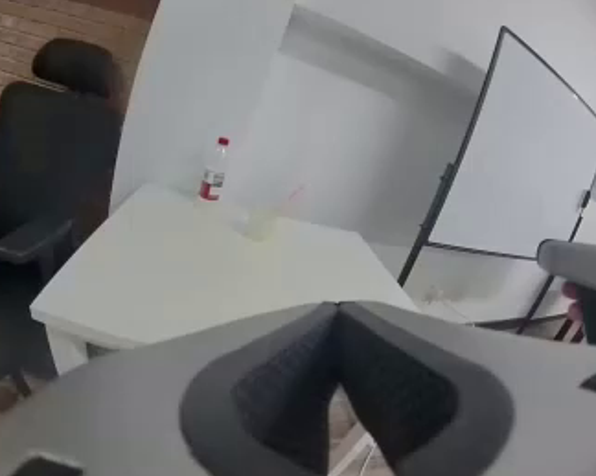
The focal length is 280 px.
- What distance is the thin stick at x=284, y=197 from the camera at?
- 109.7 cm
- Which is the closer of the two, the white table at x=144, y=283 or point x=488, y=146?
- The white table at x=144, y=283
- distance camera point x=512, y=269
- 154.8 cm
- Which lies at the greater depth: the whiteboard at x=514, y=162 or point x=190, y=261?
- The whiteboard at x=514, y=162
- Tell me the distance between the camera and point x=412, y=170.
- 112.6 cm
- What's the depth of point x=247, y=311 in this frame?
- 56.3 cm
- How far from the camera would you say point x=455, y=79 is?
- 83.3 cm
- What distance separates point x=368, y=120 from the camera?
- 99.8 cm
